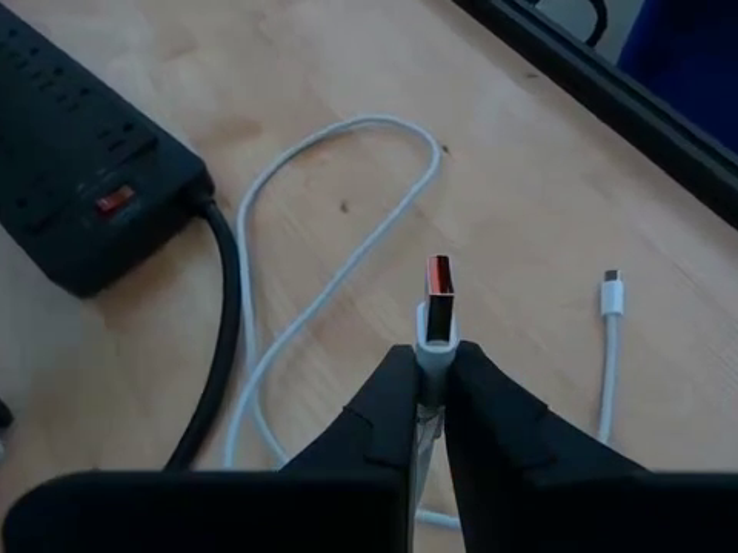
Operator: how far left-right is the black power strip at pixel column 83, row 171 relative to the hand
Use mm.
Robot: 174 mm to the left
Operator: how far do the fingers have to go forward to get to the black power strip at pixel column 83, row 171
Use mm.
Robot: 181 mm
